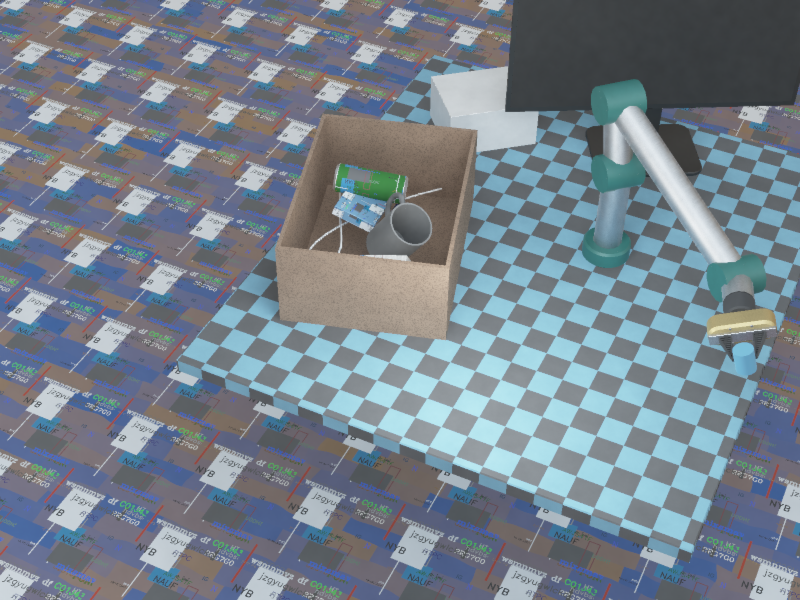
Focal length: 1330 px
The z-distance from the camera to the mug located at (404, 225) is 2.41 m.
In the depth comparison of the box located at (481, 108) and the spot at (694, 117), the closer one is the box located at (481, 108).
The z-distance from the camera to the monitor located at (654, 53) is 2.60 m.
The camera depth at the spot at (285, 179) is 3.85 m.
The camera is separated from the spot at (89, 283) by 3.52 m.
The depth of the spot at (735, 259) is 2.25 m.
A string stretched from the box located at (481, 108) to the mug located at (404, 225) would measure 0.42 m.
